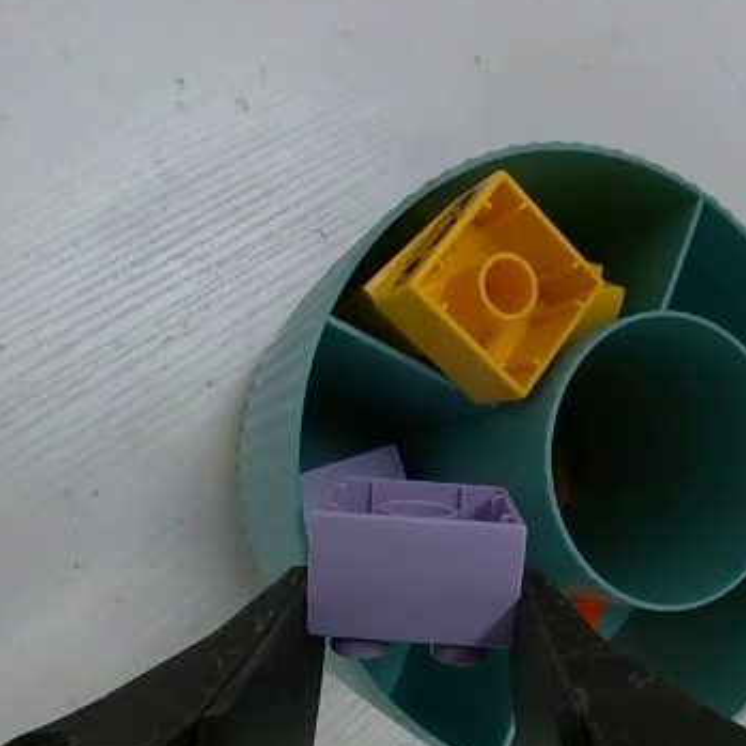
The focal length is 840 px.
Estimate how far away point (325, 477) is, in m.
0.201
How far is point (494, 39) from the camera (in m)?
0.291
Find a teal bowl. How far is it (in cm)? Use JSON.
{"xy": [270, 430], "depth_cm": 18.2}
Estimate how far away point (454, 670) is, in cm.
20.0
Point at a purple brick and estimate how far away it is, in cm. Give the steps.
Location: (415, 561)
Endpoints: (311, 563), (520, 578)
Apparent span = √((520 - 311)² + (578 - 563)²) = 210 px
Actual span ≈ 3.2 cm
Distance = focal length · actual span / apparent span = 840 · 3.2 / 210 = 12.8 cm
